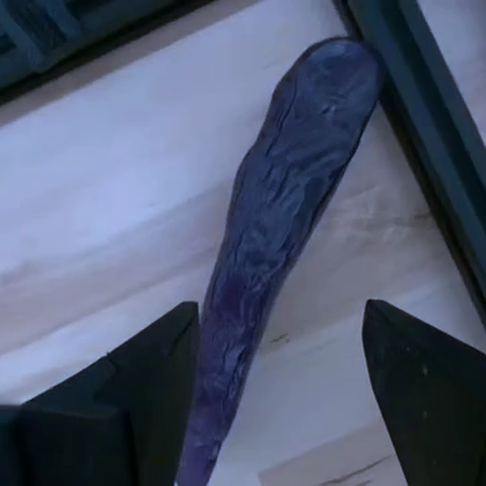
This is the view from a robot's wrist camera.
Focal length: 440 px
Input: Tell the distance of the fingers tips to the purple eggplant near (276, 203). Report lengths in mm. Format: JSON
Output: {"estimate_mm": 47}
